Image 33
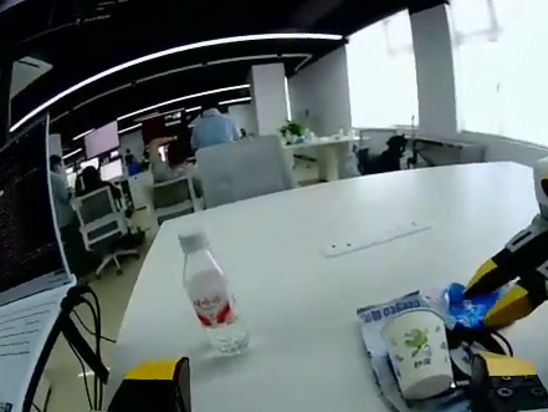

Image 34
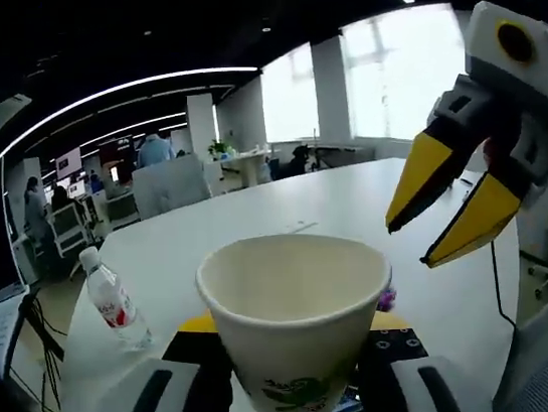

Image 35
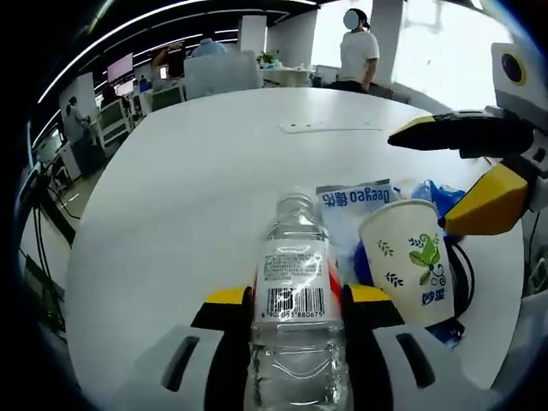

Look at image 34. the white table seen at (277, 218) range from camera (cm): 68.6
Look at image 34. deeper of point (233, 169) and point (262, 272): point (233, 169)
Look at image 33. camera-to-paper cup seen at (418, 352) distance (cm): 18.6
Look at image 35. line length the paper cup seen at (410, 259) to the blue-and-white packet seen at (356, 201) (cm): 11.4
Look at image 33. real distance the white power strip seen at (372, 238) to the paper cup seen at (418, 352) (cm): 39.8
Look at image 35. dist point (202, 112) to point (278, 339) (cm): 60.1
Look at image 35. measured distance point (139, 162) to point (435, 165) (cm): 66.6
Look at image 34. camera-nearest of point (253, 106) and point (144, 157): point (144, 157)
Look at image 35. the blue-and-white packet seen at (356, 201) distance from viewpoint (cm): 19.4
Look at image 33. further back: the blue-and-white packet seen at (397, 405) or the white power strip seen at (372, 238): white power strip
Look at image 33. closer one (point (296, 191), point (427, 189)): point (427, 189)
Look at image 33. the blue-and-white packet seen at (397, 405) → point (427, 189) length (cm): 85.8
